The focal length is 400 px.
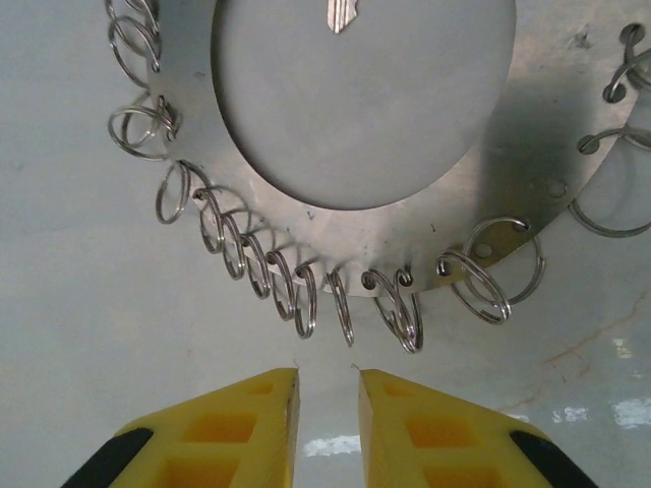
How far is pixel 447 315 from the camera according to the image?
11.8 centimetres

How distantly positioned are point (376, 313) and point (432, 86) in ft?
0.226

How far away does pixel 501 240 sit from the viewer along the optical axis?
0.104 metres

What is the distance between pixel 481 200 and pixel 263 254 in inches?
2.85

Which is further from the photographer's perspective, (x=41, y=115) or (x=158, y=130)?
(x=41, y=115)

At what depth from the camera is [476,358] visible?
117 millimetres

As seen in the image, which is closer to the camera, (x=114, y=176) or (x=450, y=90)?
(x=450, y=90)

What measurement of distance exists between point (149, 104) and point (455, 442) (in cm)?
14.8

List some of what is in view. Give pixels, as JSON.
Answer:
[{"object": "keyring", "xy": [529, 153]}]

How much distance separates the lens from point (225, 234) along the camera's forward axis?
0.478 feet

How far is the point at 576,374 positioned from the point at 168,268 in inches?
5.67

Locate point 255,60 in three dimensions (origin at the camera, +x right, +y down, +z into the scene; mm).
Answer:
(-22, -59, 127)

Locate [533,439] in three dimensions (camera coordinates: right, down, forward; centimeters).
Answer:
(3.3, 3.0, 6.1)

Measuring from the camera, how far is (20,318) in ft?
0.699

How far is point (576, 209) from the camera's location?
3.89 inches

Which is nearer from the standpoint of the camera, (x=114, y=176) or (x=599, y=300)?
(x=599, y=300)

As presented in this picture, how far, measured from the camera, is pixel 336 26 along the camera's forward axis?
115 mm

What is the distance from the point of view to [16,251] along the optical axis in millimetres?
202
